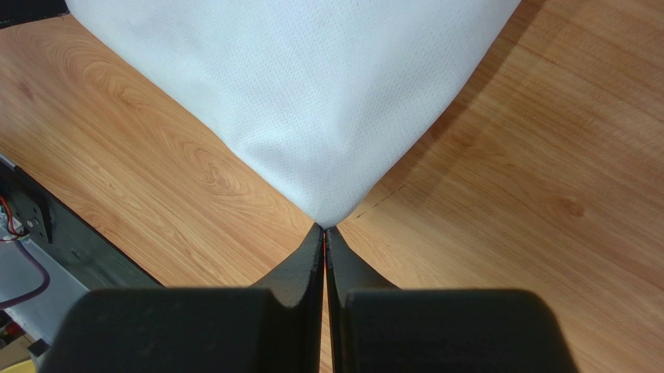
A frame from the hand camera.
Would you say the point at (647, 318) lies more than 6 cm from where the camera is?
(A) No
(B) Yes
B
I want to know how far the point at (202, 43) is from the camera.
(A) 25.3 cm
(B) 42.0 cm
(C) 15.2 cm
C
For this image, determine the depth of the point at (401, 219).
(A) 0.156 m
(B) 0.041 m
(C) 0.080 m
A
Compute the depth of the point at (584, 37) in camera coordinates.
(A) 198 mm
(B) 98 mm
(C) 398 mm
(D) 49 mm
B
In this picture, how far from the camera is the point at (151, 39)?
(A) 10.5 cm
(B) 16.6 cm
B
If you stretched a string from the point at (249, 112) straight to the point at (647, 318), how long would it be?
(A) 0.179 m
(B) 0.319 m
A
